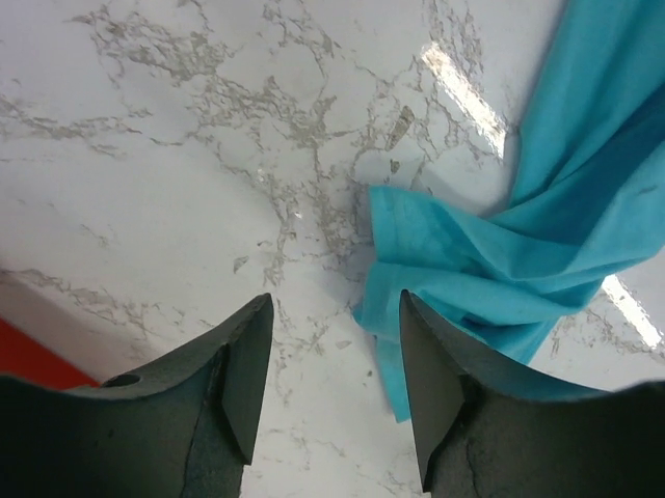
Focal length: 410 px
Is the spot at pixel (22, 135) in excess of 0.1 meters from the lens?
Yes

